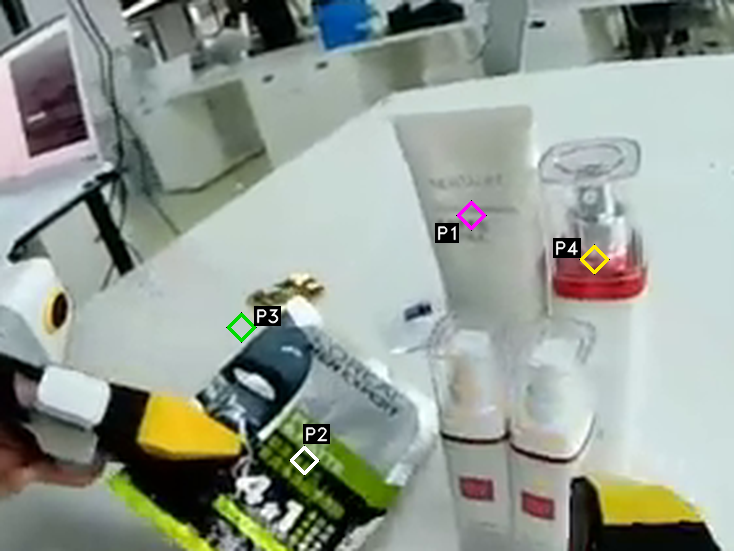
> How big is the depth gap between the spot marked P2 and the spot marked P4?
approx. 7.2 cm
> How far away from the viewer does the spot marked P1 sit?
approx. 21.5 cm
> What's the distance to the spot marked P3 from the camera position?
approx. 49.4 cm
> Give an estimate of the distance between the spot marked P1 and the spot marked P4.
approx. 5.2 cm
